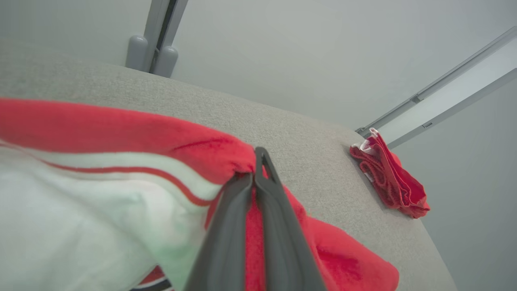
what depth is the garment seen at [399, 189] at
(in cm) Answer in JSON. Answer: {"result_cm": 33.1}
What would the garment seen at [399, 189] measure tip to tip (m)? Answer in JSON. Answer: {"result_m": 0.187}
